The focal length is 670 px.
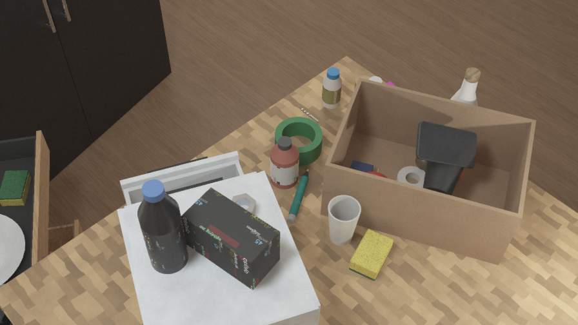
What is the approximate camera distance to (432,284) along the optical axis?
4.378 ft

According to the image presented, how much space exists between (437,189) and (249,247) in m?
0.534

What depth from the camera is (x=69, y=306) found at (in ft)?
4.241

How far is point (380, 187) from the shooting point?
129.9cm

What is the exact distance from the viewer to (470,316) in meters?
1.291

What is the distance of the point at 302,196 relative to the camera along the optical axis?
1.452 metres

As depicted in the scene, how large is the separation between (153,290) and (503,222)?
26.13 inches

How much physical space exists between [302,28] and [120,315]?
1747 mm

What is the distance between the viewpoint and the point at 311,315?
3.275 ft

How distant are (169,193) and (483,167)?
0.741 m

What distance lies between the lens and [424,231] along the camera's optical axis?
53.49 inches

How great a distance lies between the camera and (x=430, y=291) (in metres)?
1.323

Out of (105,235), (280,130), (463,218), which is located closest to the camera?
(463,218)

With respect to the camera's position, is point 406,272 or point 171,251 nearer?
point 171,251

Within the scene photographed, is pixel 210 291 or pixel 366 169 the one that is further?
pixel 366 169

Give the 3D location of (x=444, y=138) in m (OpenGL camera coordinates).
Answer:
(0.312, 0.047, -1.343)

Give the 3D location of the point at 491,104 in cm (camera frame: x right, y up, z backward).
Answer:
(76.0, 21.9, -250.5)

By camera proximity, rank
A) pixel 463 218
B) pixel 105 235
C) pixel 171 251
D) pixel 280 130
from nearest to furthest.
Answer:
pixel 171 251 < pixel 463 218 < pixel 105 235 < pixel 280 130

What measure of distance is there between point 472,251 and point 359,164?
30.9 centimetres

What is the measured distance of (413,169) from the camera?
1490 millimetres

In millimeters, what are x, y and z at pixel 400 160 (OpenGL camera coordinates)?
(256, 4, -1530)

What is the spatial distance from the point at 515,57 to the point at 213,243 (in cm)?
204.2
